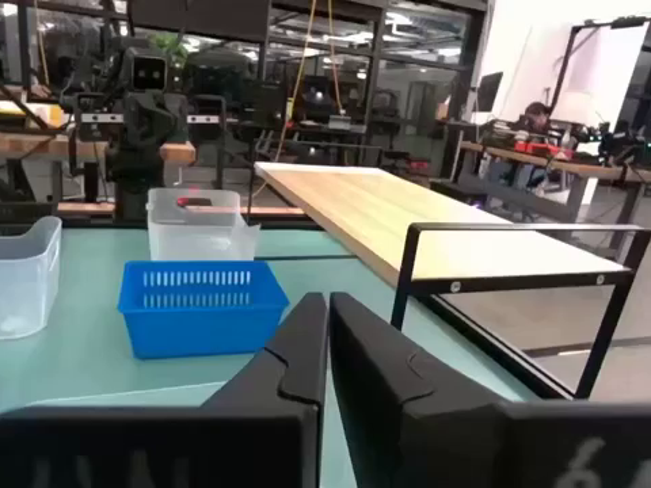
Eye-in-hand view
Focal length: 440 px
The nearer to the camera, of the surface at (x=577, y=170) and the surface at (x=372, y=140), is the surface at (x=577, y=170).
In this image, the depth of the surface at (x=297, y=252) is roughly 725 mm.
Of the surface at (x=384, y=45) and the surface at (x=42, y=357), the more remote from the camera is the surface at (x=384, y=45).
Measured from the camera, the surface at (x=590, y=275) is 323 mm away.
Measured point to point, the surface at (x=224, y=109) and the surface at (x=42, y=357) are 392 mm apart.
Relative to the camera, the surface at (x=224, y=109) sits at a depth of 613 mm.
